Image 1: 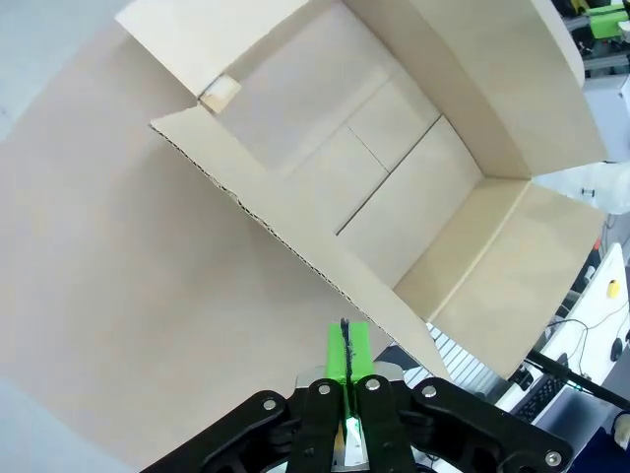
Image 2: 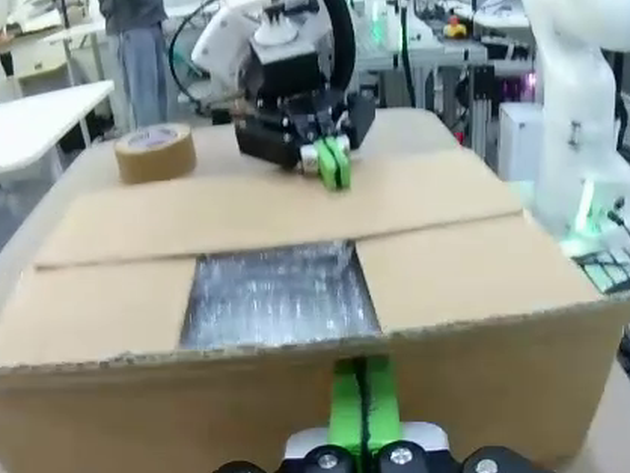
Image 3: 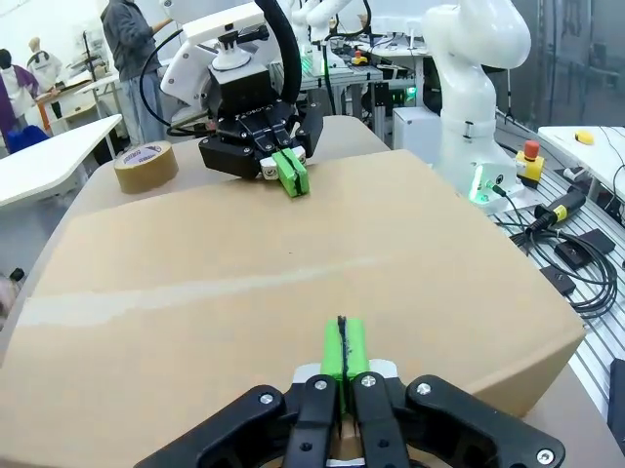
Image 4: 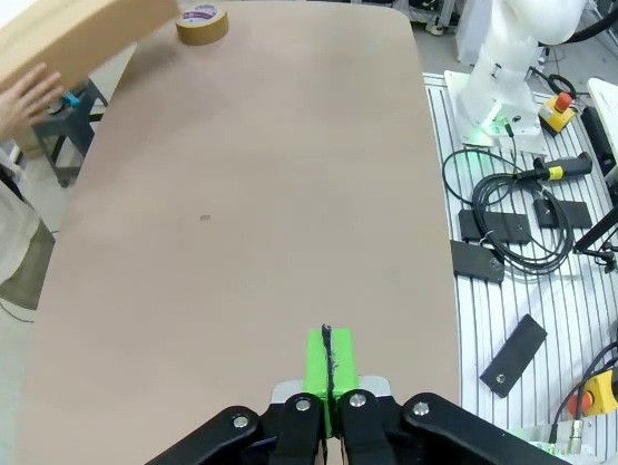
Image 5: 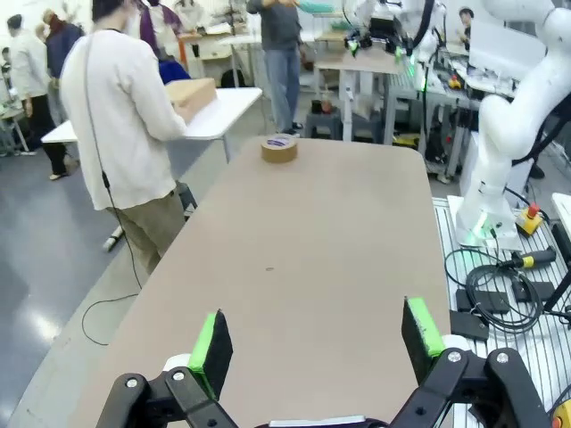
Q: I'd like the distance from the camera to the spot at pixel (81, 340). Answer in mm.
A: 1456mm.
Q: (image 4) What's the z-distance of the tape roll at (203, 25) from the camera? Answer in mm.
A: 725mm.
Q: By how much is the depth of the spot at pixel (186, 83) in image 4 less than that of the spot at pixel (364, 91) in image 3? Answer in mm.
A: 1380mm.
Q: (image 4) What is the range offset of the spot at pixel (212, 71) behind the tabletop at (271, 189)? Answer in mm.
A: 120mm.
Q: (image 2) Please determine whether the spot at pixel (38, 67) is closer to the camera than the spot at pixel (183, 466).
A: No.
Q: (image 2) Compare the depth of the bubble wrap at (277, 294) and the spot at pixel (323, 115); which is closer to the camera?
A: The bubble wrap at (277, 294).
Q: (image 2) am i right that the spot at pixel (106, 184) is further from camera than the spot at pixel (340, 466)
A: Yes.
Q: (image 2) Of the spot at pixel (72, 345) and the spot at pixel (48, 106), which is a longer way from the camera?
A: The spot at pixel (48, 106).
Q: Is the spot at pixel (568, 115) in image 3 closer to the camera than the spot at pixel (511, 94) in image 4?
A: No.
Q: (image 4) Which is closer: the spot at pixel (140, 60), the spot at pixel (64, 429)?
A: The spot at pixel (64, 429).
